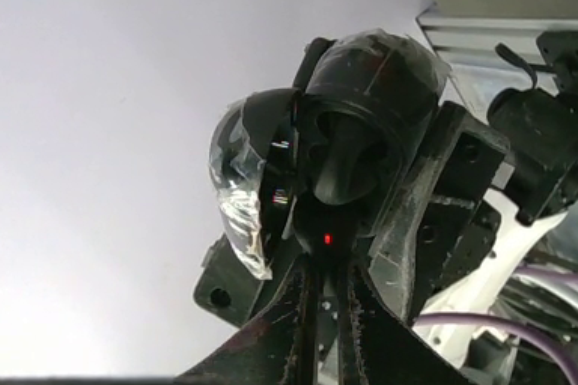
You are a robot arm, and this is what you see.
Which way, and how far, should the hand shift sideways to be centered on the case at (371, 81), in millimeters? 8 millimetres to the right.
How distant is the lid at (235, 188) from the gripper fingertips, in millimeters? Approximately 51 millimetres.
